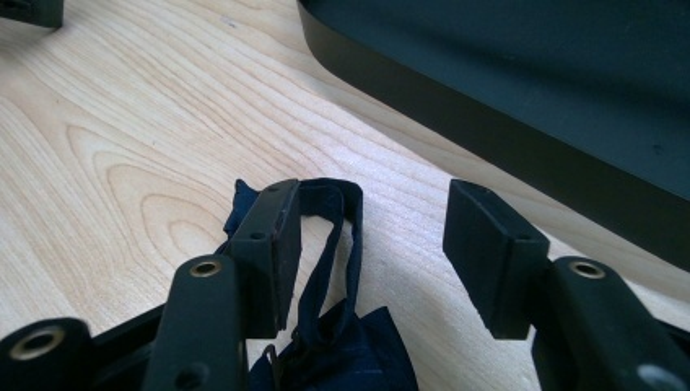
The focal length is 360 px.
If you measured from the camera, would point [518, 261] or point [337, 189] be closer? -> Point [518, 261] is closer to the camera.
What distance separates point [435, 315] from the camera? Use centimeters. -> 11.9cm, roughly.
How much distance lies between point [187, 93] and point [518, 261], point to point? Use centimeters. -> Looks like 18.1cm.
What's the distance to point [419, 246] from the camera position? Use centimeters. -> Maybe 13.1cm.
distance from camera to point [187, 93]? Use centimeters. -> Looks like 18.9cm.
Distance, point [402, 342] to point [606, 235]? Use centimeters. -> Best guess: 8.3cm.
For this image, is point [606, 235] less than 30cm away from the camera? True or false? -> true
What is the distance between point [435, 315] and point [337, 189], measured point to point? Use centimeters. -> Around 5.3cm.
